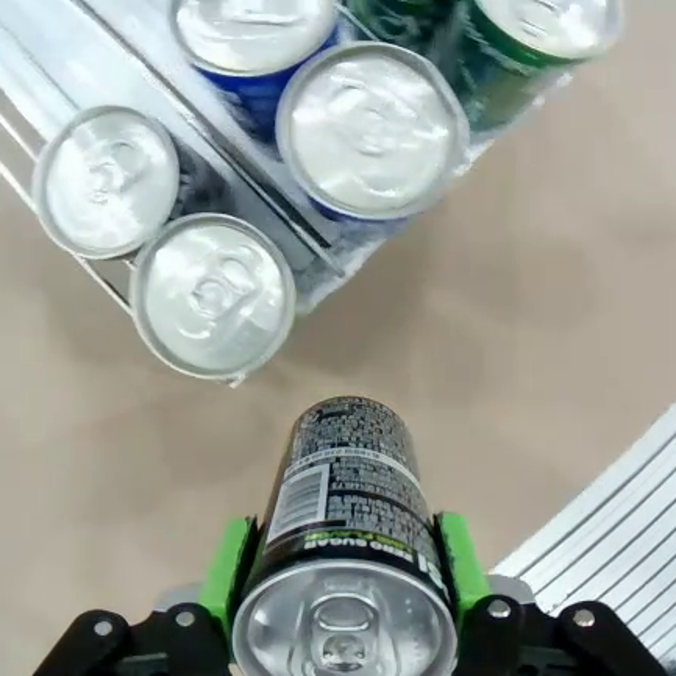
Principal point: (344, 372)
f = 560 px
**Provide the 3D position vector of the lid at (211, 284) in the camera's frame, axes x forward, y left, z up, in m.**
(0.172, 0.042, 0.026)

